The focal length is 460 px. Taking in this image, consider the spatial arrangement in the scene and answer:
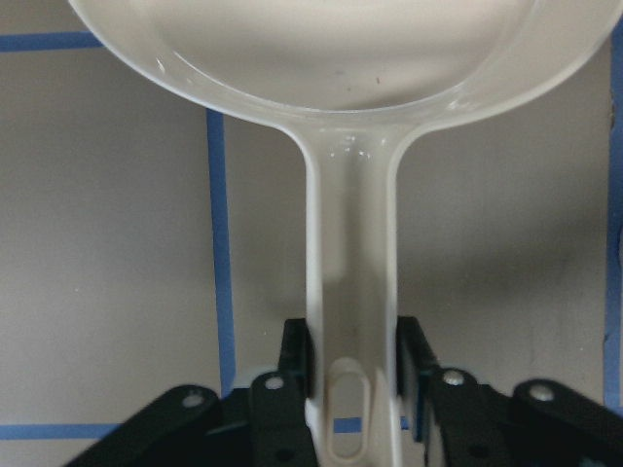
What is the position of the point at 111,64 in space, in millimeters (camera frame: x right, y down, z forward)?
(-125, -101, 273)

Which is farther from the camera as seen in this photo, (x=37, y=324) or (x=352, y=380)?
(x=37, y=324)

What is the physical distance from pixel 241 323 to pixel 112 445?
19.6 cm

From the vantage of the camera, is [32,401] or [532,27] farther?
[32,401]

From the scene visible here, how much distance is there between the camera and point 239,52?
0.192 m

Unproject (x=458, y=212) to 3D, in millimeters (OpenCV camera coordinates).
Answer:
(84, -12, 276)

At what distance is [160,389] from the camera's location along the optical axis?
0.289m

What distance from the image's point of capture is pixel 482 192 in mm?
274

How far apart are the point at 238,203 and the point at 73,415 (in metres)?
0.174

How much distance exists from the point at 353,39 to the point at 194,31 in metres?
0.067

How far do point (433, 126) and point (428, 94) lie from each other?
0.148 feet

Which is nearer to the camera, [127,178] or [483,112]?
[483,112]

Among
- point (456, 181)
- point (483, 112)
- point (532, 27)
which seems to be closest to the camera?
point (483, 112)

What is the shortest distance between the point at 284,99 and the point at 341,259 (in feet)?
0.266

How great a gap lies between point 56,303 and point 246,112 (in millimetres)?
207

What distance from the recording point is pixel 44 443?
0.295 metres

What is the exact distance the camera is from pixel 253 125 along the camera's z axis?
274 mm

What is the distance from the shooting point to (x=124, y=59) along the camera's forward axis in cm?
15.1

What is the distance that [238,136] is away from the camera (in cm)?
27.5

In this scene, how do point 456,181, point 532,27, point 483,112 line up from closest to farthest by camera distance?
point 483,112, point 532,27, point 456,181

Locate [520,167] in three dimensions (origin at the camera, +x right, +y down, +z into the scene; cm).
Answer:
(12.1, -3.9, 27.3)

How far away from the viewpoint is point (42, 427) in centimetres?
29.3

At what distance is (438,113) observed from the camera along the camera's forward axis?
0.538 ft
